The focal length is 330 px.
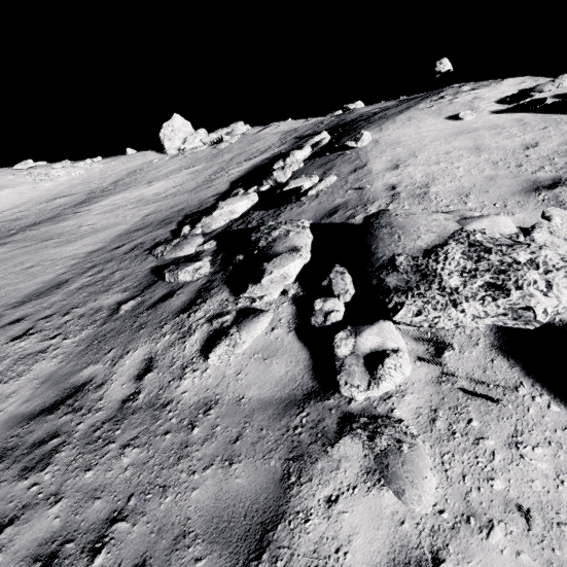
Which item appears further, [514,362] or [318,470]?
[514,362]

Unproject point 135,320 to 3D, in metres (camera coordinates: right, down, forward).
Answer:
(-2.89, 0.70, 6.44)

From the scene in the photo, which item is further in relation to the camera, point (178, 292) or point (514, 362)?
point (178, 292)

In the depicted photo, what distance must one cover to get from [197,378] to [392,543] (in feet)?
9.83

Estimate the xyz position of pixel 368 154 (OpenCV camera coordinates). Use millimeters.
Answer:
(2508, -3805, 9520)

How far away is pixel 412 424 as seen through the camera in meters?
3.39

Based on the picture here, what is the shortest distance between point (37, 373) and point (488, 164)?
33.5ft

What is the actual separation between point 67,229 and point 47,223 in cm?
330

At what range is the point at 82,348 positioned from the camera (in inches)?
247

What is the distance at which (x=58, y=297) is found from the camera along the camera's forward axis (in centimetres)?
868

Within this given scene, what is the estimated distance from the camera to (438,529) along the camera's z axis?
2.66 metres

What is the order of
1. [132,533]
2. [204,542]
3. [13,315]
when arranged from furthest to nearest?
[13,315] > [132,533] > [204,542]

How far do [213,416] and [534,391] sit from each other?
351 cm

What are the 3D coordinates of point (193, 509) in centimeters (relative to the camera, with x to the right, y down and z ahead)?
(-83, 210, 316)

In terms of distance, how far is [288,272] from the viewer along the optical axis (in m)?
5.43

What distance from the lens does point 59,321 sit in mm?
7356

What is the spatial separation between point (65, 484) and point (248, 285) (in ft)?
11.1

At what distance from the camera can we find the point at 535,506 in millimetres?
2638

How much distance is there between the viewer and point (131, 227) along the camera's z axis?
1365 centimetres

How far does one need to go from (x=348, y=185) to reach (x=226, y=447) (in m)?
6.57

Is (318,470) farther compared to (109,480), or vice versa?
(109,480)

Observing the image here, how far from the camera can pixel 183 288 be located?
6857 millimetres

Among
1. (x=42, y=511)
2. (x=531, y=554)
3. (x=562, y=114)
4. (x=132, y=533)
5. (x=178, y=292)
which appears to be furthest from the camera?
(x=562, y=114)
